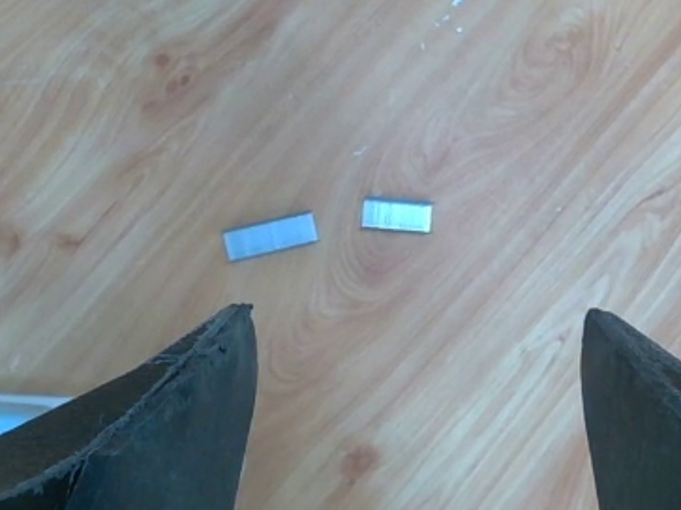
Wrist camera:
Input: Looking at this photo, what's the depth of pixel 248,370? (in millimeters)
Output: 146mm
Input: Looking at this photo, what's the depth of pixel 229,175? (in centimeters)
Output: 32.6cm
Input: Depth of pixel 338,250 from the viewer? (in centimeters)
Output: 33.2cm
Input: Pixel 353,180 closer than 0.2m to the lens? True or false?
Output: false
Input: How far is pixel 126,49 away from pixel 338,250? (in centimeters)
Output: 11.3cm
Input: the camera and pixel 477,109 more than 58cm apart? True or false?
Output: false
